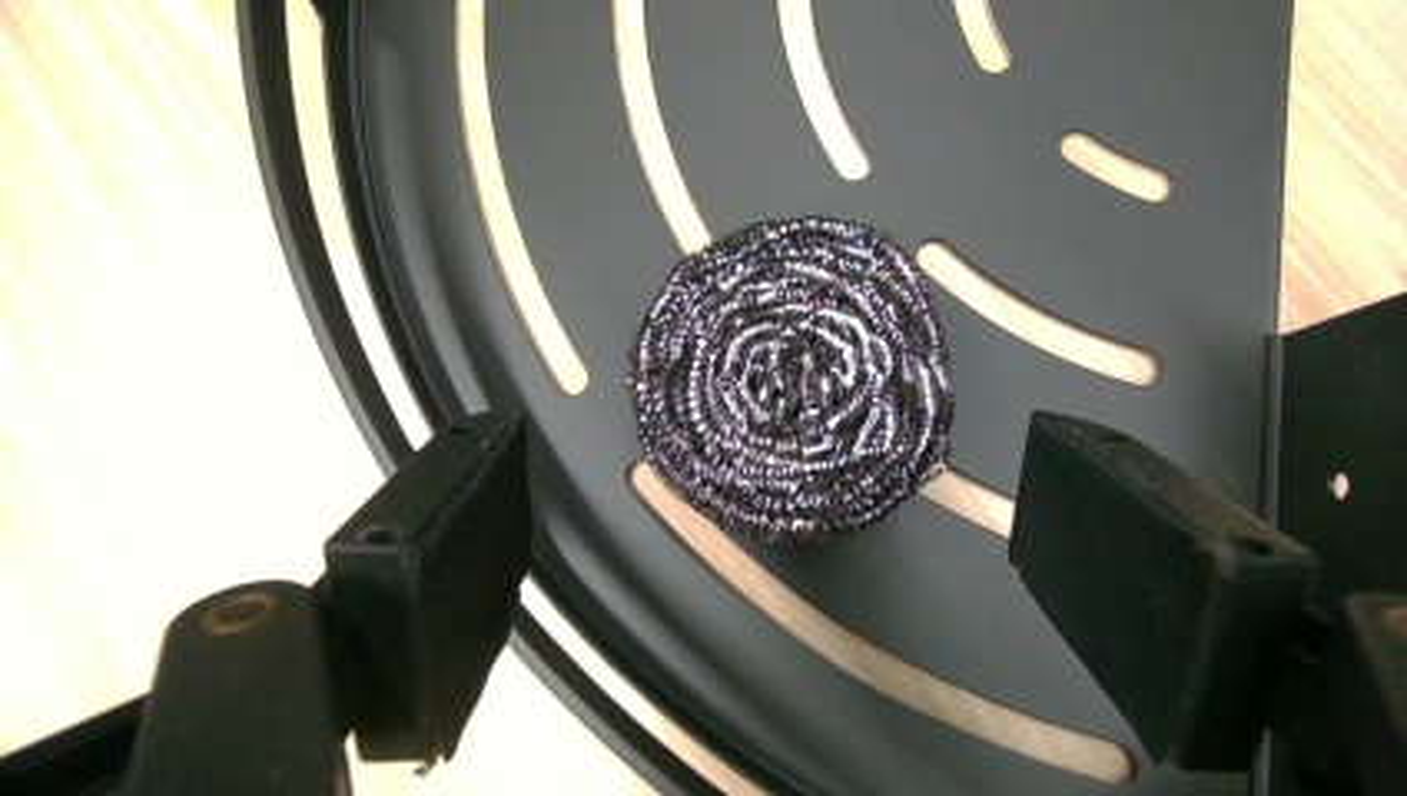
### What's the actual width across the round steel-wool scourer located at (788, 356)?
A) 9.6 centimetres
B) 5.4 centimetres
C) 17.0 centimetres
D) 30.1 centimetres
B

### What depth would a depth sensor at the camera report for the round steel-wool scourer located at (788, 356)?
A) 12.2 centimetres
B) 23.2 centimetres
A

